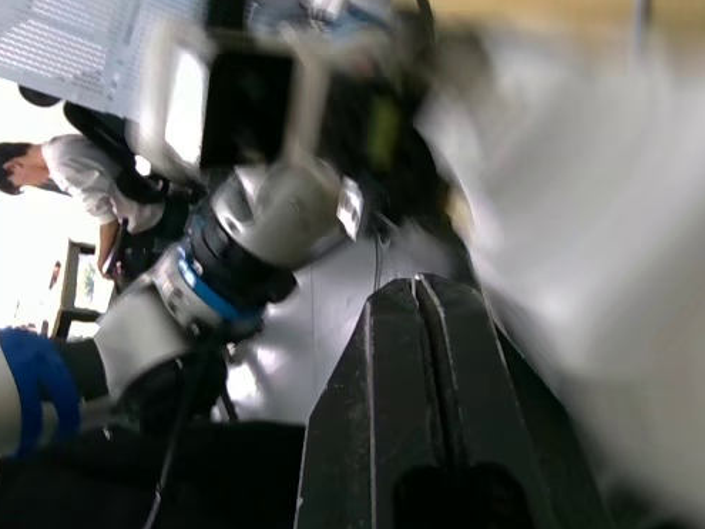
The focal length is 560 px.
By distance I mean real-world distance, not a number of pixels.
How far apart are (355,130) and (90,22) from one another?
48.94 inches

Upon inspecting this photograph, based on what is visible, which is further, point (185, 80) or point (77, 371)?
point (77, 371)

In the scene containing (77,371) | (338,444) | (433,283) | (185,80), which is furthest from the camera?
(77,371)

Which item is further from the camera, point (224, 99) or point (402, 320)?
point (224, 99)

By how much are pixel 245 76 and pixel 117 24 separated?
1227mm

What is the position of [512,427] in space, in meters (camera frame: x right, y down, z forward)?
(0.018, 0.018, 0.061)

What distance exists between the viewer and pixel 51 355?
11.22 inches

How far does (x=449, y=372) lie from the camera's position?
67mm

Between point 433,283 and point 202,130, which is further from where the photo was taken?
point 202,130

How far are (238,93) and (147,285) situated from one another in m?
0.19

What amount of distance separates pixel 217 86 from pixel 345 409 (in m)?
0.12

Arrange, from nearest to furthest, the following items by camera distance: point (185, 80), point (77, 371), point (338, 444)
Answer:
point (338, 444) → point (185, 80) → point (77, 371)

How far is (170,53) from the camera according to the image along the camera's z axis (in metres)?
0.16

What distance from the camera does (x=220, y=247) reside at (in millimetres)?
291

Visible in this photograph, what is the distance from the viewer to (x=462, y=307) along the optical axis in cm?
7.6

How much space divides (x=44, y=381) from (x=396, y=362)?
261mm

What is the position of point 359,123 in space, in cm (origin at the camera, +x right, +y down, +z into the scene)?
(0.2, -4.5, 17.6)

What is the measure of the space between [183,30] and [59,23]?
1232 mm

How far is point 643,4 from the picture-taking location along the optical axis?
1.070 ft

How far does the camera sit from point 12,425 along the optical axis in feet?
0.87

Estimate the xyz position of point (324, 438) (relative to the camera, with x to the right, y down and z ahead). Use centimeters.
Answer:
(-0.3, 1.9, 6.4)

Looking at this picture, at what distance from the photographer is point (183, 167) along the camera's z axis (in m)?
0.17

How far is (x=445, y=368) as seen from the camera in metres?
0.07
